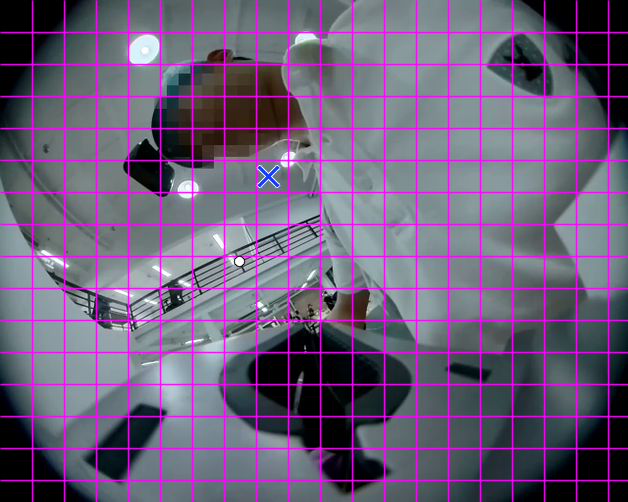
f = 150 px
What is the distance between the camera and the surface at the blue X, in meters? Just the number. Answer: 5.08
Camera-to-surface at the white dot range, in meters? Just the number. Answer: 4.05
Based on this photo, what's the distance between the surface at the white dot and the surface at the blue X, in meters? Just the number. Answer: 3.27
